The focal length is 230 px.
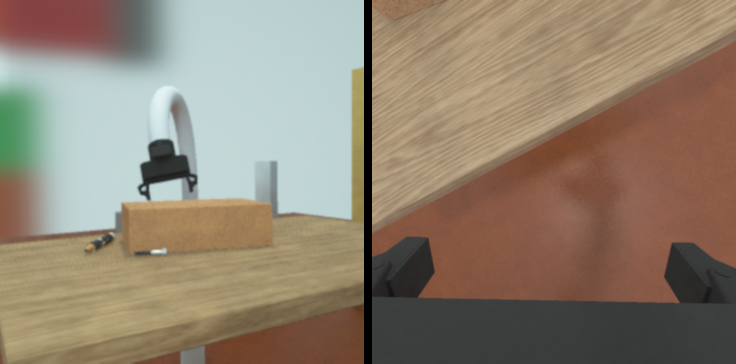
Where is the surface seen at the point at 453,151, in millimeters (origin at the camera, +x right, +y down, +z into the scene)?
(-82, -25, 189)

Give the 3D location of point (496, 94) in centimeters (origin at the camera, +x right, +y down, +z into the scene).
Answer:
(-4.6, -7.0, 18.4)

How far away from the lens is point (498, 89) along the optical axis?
0.602 feet

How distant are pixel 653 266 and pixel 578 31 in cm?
79.3

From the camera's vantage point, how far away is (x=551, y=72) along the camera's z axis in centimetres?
17.6

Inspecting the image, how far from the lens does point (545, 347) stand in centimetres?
3.5

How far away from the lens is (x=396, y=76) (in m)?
0.199

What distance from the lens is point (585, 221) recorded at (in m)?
0.822

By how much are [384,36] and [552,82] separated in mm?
158

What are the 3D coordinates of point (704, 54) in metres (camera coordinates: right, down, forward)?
(0.114, -0.097, 0.176)

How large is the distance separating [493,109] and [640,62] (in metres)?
0.115

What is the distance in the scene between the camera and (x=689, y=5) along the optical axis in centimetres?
16.1

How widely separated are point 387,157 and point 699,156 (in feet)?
2.760

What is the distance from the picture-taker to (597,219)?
2.675 ft

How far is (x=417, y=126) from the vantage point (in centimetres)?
19.5

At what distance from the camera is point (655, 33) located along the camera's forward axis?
0.538 feet
